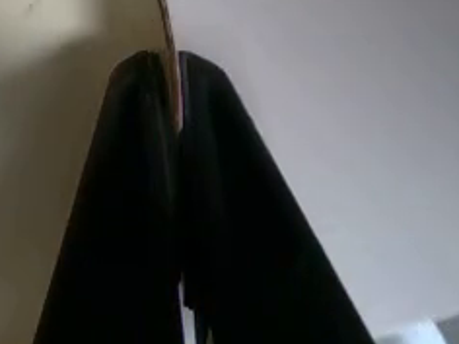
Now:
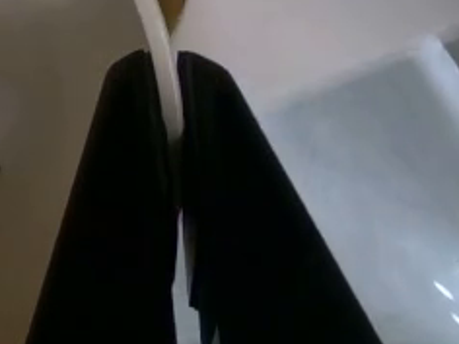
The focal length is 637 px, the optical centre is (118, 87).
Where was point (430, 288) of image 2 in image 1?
out of view
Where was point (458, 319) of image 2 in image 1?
out of view
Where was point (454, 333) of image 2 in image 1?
out of view
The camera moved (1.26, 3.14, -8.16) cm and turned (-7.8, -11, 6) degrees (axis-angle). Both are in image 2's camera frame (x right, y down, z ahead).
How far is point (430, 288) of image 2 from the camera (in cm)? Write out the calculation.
In image 1: out of view, so can't triangulate
Depth by eye ~ 60.1 cm
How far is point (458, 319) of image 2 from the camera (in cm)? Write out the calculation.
In image 1: out of view, so can't triangulate
Depth by eye ~ 59.5 cm
